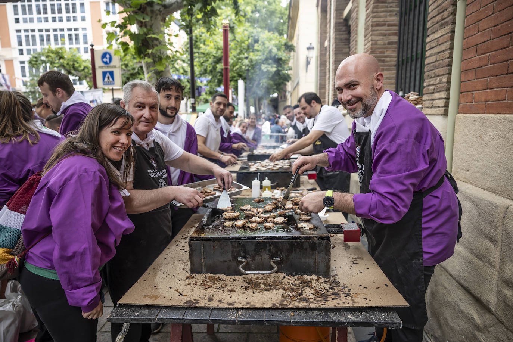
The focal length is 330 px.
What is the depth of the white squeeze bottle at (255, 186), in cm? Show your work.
Opposite edges: (256, 178), (256, 197)
Actual span ≈ 21.7 cm
Span in pixels = 197 − 178 = 19 px
Distance = focal length × actual span / span in pixels = 330 × 21.7 / 19 = 376.9 cm
